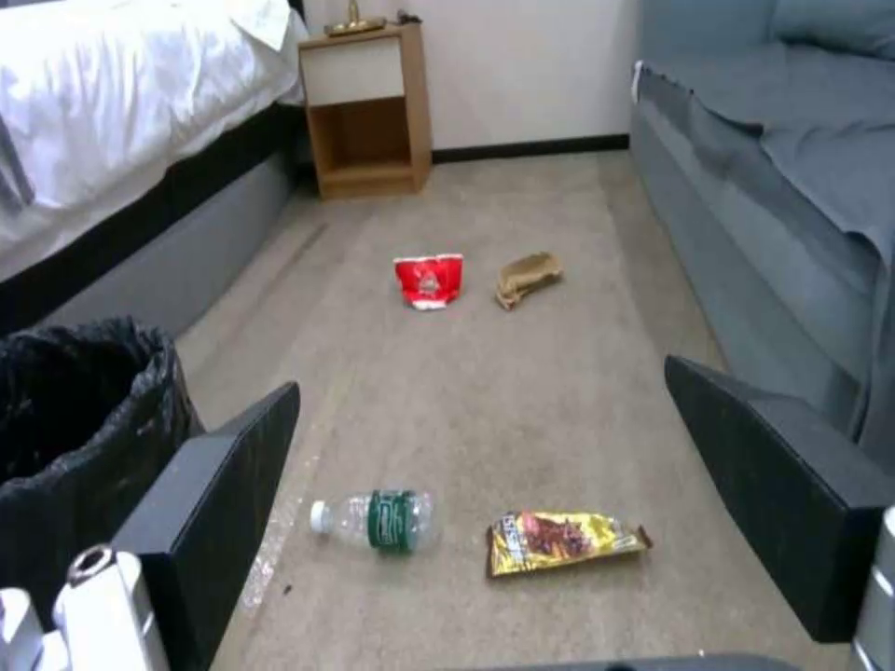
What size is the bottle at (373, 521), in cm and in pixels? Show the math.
Actual size ≈ 17.5 cm
Opposite edges: (310, 521), (433, 521)
Size in the image = 433 - 310 = 123 px
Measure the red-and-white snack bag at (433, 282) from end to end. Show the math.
Actual size ≈ 14.6 cm
Opposite edges: (401, 285), (461, 280)
Size in the image = sqrt((461 - 401)^2 + (285 - 280)^2) = 60 px
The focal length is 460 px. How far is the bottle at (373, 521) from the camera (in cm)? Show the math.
Depth = focal length * actual size / size in the image = 460 * 17.5 / 123 = 65.4 cm
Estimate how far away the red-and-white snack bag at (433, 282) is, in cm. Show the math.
Depth = focal length * actual size / size in the image = 460 * 14.6 / 60 = 111.9 cm
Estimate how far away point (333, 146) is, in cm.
186.7
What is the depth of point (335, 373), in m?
0.960
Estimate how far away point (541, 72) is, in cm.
181.8
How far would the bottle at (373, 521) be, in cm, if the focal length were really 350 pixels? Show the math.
Depth = focal length * actual size / size in the image = 350 * 17.5 / 123 = 49.8 cm
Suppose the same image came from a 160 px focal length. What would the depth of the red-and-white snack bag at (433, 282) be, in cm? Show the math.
Depth = focal length * actual size / size in the image = 160 * 14.6 / 60 = 38.9 cm
